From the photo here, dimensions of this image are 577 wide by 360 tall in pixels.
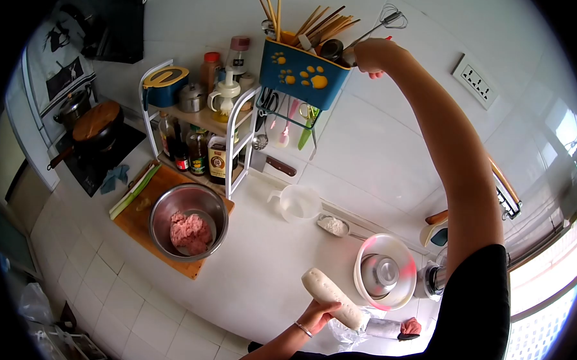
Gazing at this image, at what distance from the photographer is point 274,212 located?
73.6cm

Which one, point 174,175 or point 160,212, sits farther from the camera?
point 174,175

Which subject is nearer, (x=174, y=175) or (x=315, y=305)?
(x=315, y=305)

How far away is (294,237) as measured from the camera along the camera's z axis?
704 mm

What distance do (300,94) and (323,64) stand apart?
96mm

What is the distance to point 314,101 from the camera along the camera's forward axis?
42.6 cm

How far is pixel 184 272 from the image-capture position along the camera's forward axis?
0.510 metres

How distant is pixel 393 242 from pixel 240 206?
643 mm

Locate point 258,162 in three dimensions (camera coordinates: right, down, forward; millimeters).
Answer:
(-115, -69, 767)

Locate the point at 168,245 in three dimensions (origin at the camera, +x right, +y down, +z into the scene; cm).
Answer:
(-38.7, 20.7, 52.5)

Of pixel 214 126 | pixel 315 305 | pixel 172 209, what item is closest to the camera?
pixel 315 305

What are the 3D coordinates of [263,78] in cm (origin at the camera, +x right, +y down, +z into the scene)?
(-6.1, -24.2, 42.6)

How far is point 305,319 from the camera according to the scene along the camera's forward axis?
0.369 m

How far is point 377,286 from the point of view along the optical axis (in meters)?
0.612

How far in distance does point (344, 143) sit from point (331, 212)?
0.295m

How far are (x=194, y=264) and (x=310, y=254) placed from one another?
0.409m

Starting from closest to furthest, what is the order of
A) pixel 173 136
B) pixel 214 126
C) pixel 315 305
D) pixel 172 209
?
1. pixel 315 305
2. pixel 214 126
3. pixel 172 209
4. pixel 173 136

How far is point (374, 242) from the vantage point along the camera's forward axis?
67.8 centimetres

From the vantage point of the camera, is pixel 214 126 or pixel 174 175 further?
pixel 174 175

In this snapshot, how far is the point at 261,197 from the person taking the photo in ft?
2.514

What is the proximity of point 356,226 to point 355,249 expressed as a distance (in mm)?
126

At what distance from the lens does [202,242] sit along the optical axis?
56.3cm

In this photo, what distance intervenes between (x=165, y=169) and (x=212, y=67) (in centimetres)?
44.5
